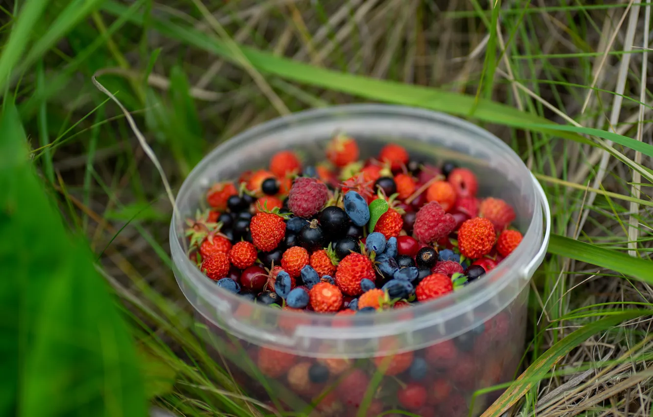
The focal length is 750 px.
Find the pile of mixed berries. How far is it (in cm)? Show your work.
Location: (349, 231)
Opposite edges: (187, 234), (516, 231)
Apparent span = sqrt((516 - 187)^2 + (234 - 231)^2) = 329 px
Real span ≈ 12.0 cm
Distance = focal length * real span / apparent span = 750 * 12.0 / 329 = 27.4 cm
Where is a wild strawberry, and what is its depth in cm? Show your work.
Location: (354, 273)
Opposite edges: (342, 291), (365, 255)
Apparent span = sqrt((365 - 342)^2 + (291 - 255)^2) = 43 px
Real span ≈ 1.4 cm
Distance = focal length * real span / apparent span = 750 * 1.4 / 43 = 24.4 cm
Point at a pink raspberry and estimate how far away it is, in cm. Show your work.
Location: (307, 196)
Opposite edges: (291, 211), (321, 182)
Apparent span = sqrt((321 - 291)^2 + (211 - 182)^2) = 42 px
Real span ≈ 1.5 cm
Distance = focal length * real span / apparent span = 750 * 1.5 / 42 = 26.8 cm
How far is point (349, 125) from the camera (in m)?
0.330
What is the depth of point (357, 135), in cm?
33.1
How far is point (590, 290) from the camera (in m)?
0.282
